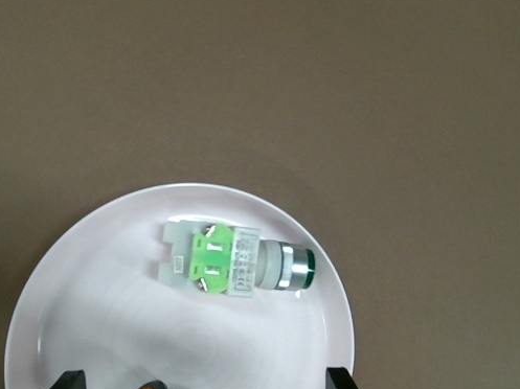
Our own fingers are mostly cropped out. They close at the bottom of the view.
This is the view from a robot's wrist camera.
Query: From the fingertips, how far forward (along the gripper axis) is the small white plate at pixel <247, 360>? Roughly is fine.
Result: 0.07 metres.
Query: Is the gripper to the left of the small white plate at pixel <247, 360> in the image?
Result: Yes.
